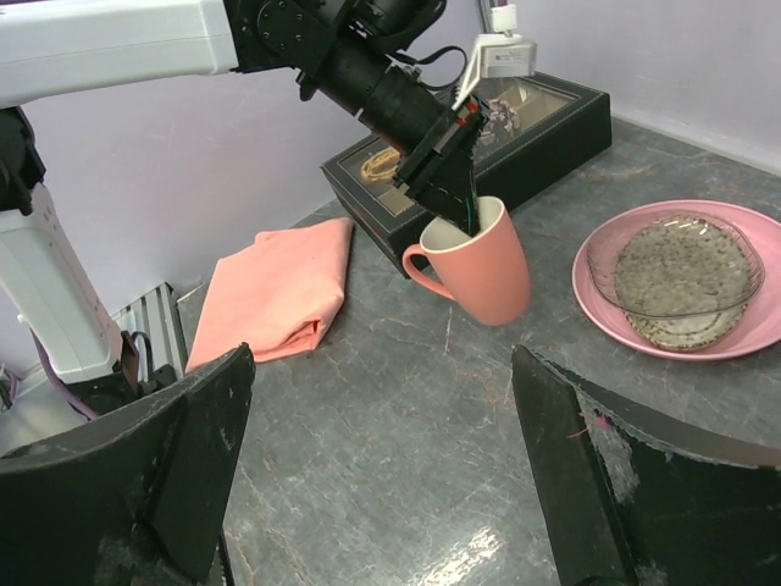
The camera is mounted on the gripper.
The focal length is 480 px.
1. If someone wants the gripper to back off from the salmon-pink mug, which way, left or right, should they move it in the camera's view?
left
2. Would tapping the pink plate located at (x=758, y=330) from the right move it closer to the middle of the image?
yes
